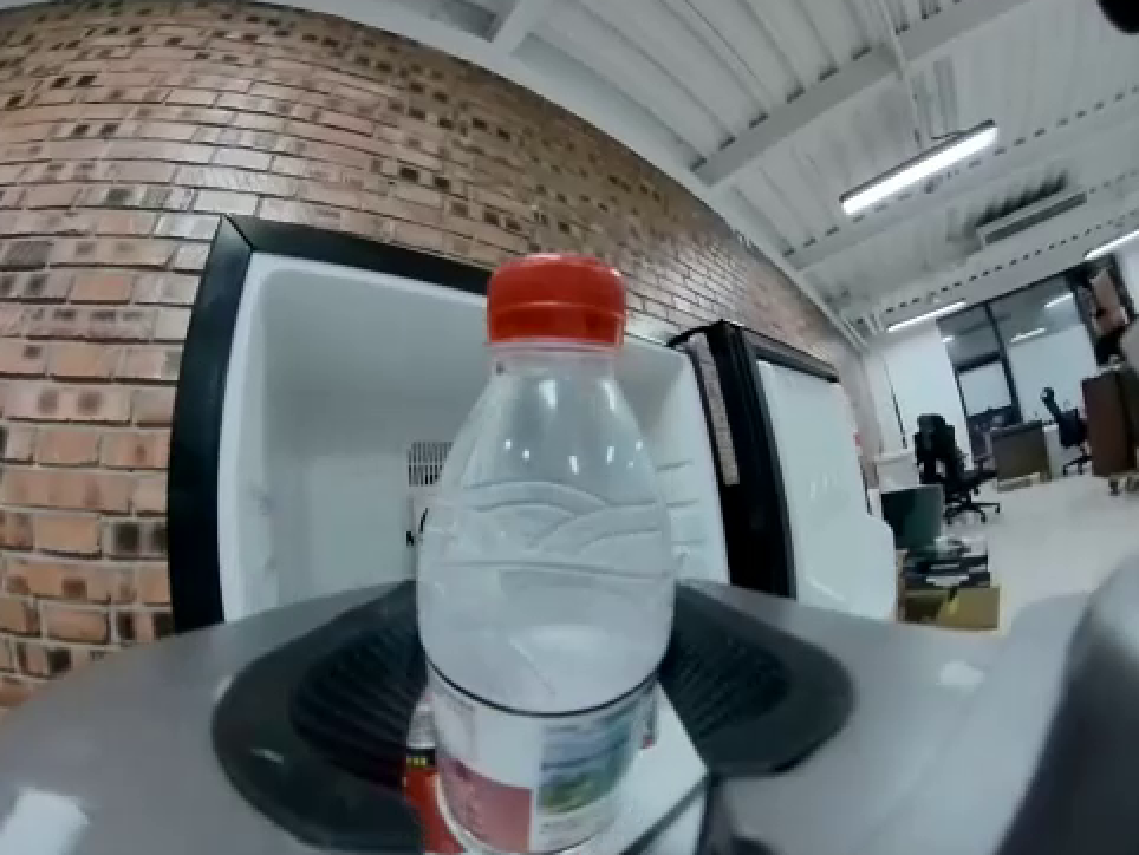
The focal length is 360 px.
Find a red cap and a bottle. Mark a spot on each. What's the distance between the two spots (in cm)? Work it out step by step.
Red cap: pixel (570, 298), depth ≈ 6.5 cm
Bottle: pixel (544, 584), depth ≈ 5.9 cm
Gap in the image plane ≈ 5.2 cm
Depth gap = 6.5 - 5.9 = 0.6 cm
Distance = √(gap in the image plane² + depth gap²) = √(5.2² + 0.6²) = 5.2 cm
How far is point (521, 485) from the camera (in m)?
0.061
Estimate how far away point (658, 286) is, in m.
1.123
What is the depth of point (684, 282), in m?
1.256
